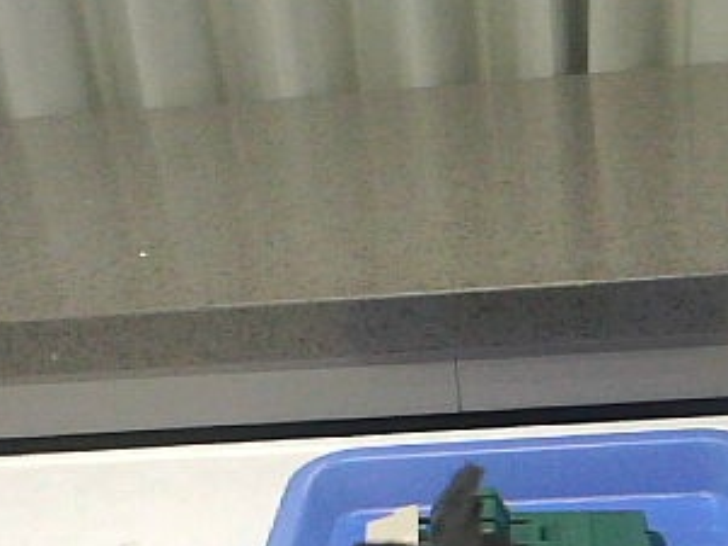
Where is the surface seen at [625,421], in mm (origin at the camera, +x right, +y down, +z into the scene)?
(166, 95, 743)

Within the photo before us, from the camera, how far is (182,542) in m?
0.667

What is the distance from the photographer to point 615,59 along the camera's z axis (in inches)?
48.86

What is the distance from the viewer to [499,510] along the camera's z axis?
0.576m

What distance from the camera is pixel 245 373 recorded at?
760 millimetres

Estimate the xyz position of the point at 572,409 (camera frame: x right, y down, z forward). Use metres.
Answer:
(0.132, 0.087, 0.745)

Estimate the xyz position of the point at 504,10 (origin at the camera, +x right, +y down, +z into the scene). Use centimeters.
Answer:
(14.7, -27.3, 124.9)

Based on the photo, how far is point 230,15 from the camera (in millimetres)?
1284

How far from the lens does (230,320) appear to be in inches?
29.17

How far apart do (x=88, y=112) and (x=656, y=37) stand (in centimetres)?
62.0

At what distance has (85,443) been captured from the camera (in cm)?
79.5

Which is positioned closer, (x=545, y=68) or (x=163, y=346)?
(x=163, y=346)

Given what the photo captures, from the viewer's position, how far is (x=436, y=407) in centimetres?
75.5

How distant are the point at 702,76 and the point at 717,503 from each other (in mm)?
662

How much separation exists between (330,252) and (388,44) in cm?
51.3

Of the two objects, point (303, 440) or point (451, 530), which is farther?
point (303, 440)

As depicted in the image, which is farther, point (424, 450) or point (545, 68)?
point (545, 68)

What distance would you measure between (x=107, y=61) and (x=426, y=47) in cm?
35.3

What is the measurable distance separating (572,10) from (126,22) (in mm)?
466

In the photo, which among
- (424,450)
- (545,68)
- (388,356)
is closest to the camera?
(424,450)

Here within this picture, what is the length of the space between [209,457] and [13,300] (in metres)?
0.168

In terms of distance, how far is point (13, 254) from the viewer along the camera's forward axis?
885 millimetres

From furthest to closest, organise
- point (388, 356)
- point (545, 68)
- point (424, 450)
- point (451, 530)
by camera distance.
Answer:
1. point (545, 68)
2. point (388, 356)
3. point (424, 450)
4. point (451, 530)
